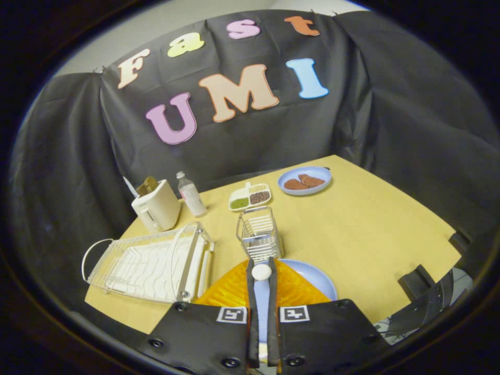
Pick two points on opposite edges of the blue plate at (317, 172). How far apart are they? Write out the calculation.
True size ≈ 20.4 cm
Opposite edges: (278, 183), (331, 178)
Apparent size = √((331 - 278)² + (183 - 178)²) = 53 px
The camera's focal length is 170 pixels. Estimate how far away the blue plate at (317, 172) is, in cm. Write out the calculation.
Depth = focal length · true size / apparent size = 170 · 20.4 / 53 = 65.4 cm
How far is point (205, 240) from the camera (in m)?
0.443
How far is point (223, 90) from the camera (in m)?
0.719
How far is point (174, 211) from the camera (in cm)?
66.5
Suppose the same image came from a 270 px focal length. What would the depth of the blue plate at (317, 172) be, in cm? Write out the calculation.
Depth = focal length · true size / apparent size = 270 · 20.4 / 53 = 103.9 cm
